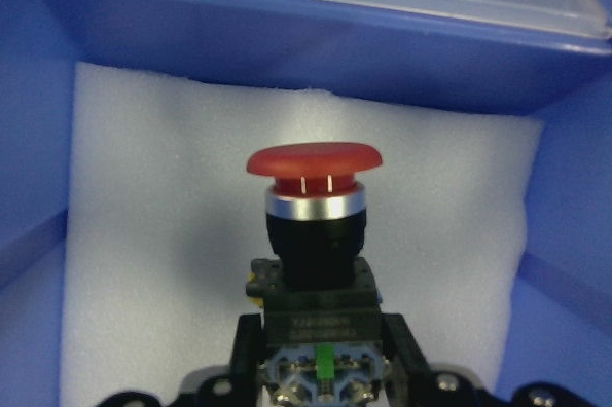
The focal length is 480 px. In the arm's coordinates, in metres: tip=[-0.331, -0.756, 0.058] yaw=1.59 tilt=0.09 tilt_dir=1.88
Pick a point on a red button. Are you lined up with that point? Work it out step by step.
Red button: pixel (311, 169)
Spot straight below the gripper: (320, 341)
Gap right in the picture ≈ -0.005 m
Gap up in the picture ≈ 0.060 m
Picture right, in the arm's axes = (cos(yaw), sin(yaw)) = (cos(1.59), sin(1.59)) = (-0.019, 1.000)
Picture up, in the arm's axes = (-sin(yaw), cos(yaw)) = (-1.000, -0.019)
Move = gap right × picture right + gap up × picture up = -0.005 × (-0.019, 1.000) + 0.060 × (-1.000, -0.019) = (-0.060, -0.006) m
Target = tip + move = (-0.331, -0.756) + (-0.060, -0.006) = (-0.391, -0.762) m
Length of the move = √((-0.060)² + (-0.006)²) = 0.060 m
Lined up (within 0.02 m)? 0.060 ≥ 0.02, so no
